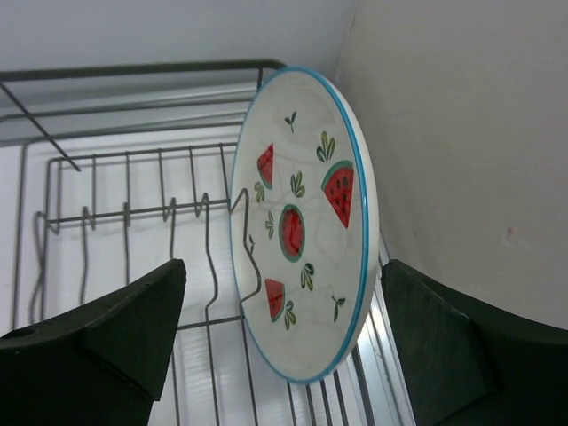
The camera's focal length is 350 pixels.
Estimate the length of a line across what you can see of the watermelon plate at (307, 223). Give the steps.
True size ≈ 17.9 cm
Opposite edges: (304, 68), (304, 382)
Size in the image = 382 - 68 = 314 px
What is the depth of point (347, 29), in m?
0.391
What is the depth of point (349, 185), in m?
0.171
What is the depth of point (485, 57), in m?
0.216
